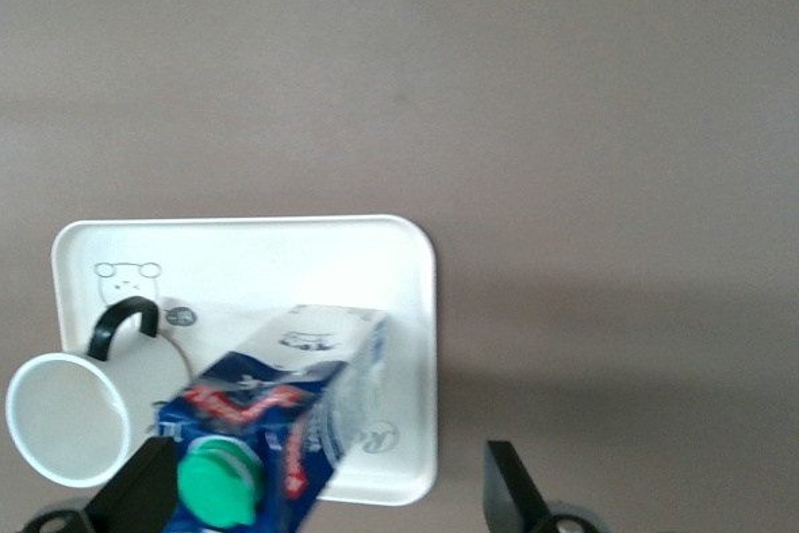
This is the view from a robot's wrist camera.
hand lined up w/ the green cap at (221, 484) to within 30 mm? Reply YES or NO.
NO
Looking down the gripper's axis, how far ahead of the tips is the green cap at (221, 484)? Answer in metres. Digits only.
0.031
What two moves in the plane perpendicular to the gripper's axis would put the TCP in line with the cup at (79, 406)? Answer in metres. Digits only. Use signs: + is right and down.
[-0.212, 0.078]
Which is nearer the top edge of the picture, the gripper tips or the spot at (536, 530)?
the gripper tips
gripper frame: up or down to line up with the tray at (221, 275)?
up
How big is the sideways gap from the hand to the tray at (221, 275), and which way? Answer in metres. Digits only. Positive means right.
-0.102
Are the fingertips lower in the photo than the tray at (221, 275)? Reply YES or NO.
YES
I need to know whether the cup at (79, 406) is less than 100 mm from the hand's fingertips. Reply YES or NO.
NO
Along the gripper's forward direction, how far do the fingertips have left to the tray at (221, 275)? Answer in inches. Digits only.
9.7
